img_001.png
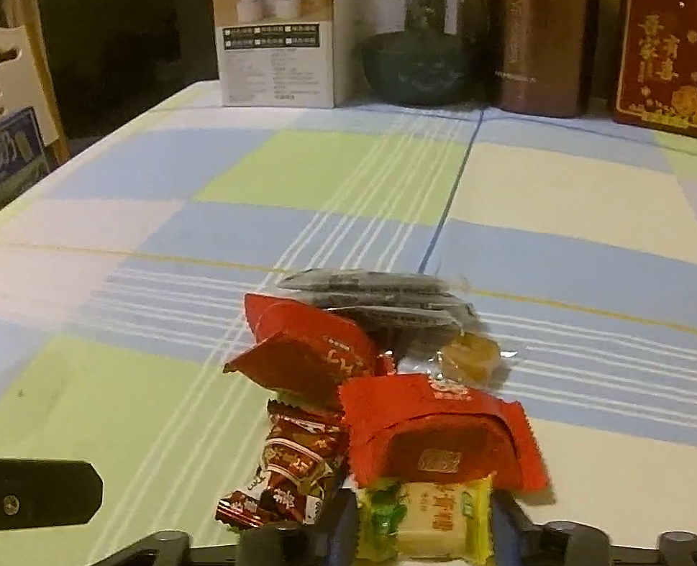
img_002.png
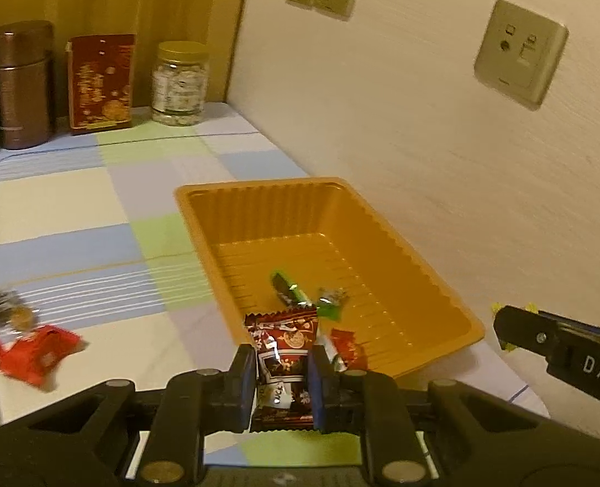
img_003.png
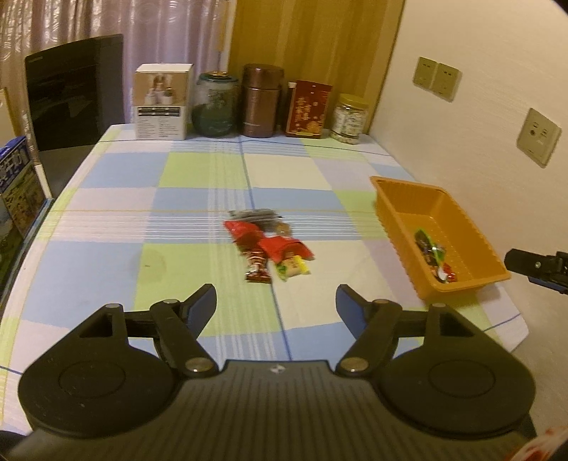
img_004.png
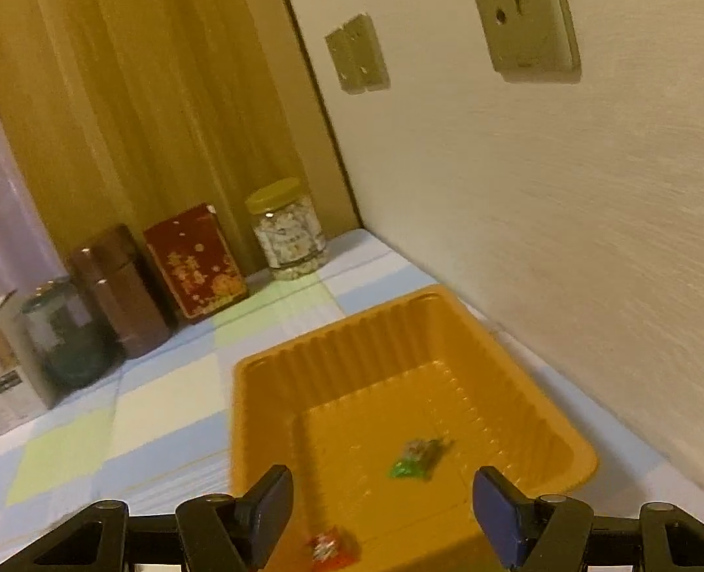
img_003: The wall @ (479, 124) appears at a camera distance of forty-three centimetres.
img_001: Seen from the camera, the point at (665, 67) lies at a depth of forty-three centimetres.
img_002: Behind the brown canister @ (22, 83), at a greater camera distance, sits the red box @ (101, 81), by eight centimetres.
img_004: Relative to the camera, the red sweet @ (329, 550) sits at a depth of twenty-nine centimetres.
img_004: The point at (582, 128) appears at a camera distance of twenty-six centimetres.
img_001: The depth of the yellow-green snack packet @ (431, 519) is fifteen centimetres.
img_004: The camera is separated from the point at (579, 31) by twenty-two centimetres.
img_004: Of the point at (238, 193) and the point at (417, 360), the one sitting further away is the point at (238, 193).
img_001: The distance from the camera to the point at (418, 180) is thirty-eight centimetres.
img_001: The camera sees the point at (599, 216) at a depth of thirty-two centimetres.
